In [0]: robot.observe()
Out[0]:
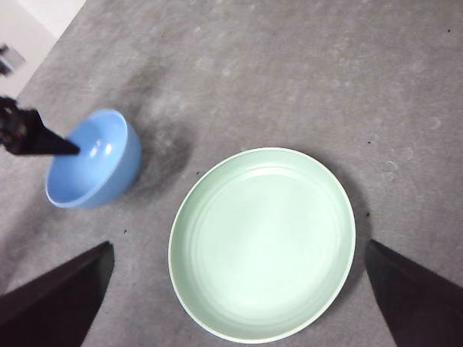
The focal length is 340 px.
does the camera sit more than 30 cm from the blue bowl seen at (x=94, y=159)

yep

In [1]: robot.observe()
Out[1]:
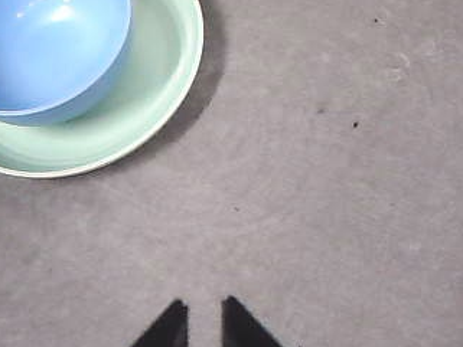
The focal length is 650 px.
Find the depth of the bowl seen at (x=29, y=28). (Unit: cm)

Close to 46.5 cm.

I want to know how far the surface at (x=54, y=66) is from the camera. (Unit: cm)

Its depth is about 45.7 cm.

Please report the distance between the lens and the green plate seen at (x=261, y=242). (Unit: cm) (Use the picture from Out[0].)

Looks like 35.8 cm.

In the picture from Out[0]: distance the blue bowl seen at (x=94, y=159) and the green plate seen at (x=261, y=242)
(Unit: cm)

Best guess: 27.9 cm.

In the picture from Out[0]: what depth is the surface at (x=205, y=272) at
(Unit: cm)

Somewhere near 36.7 cm.

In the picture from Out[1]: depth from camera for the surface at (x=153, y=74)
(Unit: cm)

About 44.6 cm.

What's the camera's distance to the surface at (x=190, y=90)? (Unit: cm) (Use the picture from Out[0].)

About 52.6 cm from the camera.

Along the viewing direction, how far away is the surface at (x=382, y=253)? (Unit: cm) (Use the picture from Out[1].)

The depth is 39.2 cm.

